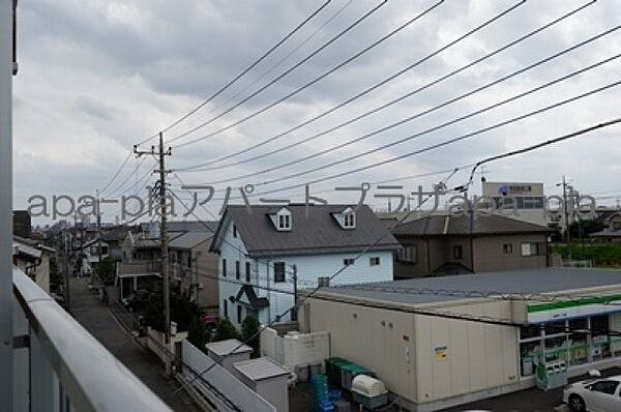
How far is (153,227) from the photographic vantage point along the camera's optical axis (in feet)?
83.0

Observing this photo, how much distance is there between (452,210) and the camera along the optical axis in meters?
19.2

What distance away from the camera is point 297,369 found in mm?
10445

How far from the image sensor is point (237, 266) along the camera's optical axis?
16656 mm

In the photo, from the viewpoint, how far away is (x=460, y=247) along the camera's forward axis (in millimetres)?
18859

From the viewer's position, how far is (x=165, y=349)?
427 inches

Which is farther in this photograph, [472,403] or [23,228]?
[23,228]

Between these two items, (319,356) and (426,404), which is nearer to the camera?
(426,404)

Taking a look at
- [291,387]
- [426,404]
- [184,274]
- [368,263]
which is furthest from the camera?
[184,274]

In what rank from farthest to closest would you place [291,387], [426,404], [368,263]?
[368,263]
[291,387]
[426,404]

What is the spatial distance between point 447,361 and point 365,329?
172 centimetres

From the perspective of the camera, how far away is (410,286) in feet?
39.9

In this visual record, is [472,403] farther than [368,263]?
No

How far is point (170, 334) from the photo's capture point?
11273 millimetres

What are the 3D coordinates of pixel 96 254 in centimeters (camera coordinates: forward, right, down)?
(3103, -1381, 311)

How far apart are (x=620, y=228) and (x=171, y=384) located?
3101 centimetres

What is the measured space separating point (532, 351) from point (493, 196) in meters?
18.8

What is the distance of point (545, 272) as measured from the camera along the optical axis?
47.5 feet

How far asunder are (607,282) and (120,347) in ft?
41.7

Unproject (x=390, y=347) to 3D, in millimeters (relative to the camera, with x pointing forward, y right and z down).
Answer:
(8992, 1502, 2646)

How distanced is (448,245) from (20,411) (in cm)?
1935

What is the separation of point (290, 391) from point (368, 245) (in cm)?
794

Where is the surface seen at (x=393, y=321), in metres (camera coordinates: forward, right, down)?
(8.90, 1.54, 2.14)
